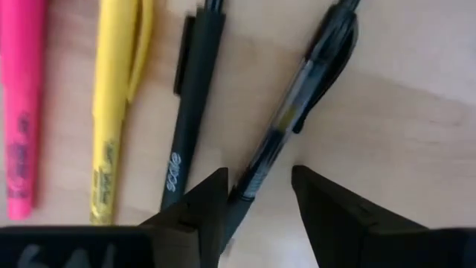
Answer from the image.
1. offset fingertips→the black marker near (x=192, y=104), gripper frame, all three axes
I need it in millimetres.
Left 28 mm / up 34 mm / back 6 mm
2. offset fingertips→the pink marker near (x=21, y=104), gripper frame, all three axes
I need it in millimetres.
Left 95 mm / up 34 mm / back 5 mm
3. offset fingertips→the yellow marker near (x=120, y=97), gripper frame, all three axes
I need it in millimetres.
Left 56 mm / up 37 mm / back 5 mm
